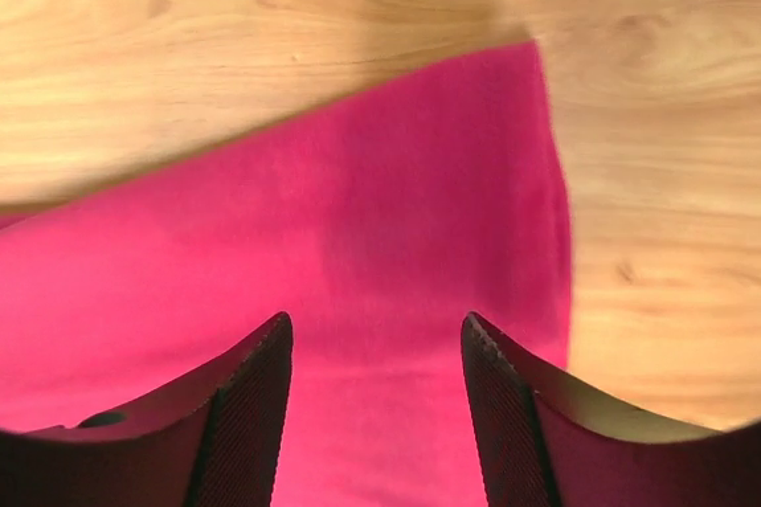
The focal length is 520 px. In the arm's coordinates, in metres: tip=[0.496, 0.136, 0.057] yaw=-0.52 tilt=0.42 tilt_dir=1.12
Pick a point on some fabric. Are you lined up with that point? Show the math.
Fabric: at (402, 208)
Going straight down, the gripper lands at: (380, 277)
Error right in the picture: about 0.007 m
Error up in the picture: about 0.026 m
Picture right, in the arm's axes = (cos(yaw), sin(yaw)) = (cos(-0.52), sin(-0.52)) = (0.868, -0.497)
Picture up, in the arm's axes = (-sin(yaw), cos(yaw)) = (0.497, 0.868)
Move = error right * picture right + error up * picture up = 0.007 * (0.868, -0.497) + 0.026 * (0.497, 0.868) = (0.019, 0.019) m
Goal = tip + move = (0.496, 0.136) + (0.019, 0.019) = (0.515, 0.155) m
Distance to move = sqrt(0.019^2 + 0.019^2) = 0.027 m
Lined up (within 0.02 m)? 0.027 >= 0.02, so no
